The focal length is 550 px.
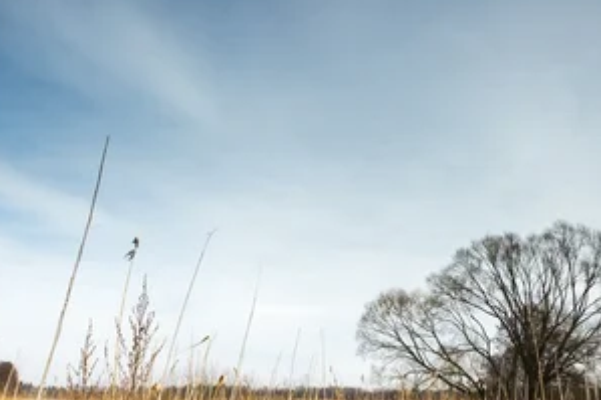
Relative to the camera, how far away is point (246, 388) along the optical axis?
12.5 ft

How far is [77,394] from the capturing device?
2015 millimetres

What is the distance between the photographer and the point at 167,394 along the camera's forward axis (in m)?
2.88

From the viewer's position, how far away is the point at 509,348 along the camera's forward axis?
71.2ft

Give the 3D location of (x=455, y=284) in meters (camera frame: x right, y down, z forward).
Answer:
(7.51, 4.18, 25.50)

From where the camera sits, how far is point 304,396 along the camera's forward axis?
4.06 meters

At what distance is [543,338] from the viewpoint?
22322mm

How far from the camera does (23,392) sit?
3.75 m

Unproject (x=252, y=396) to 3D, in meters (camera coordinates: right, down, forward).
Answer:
(-0.34, 1.52, 4.18)

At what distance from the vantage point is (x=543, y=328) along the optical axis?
22.3 metres

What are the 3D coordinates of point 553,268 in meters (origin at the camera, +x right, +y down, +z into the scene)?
(11.77, 3.26, 24.02)

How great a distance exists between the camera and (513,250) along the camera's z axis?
25017 mm

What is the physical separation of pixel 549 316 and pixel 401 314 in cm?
692
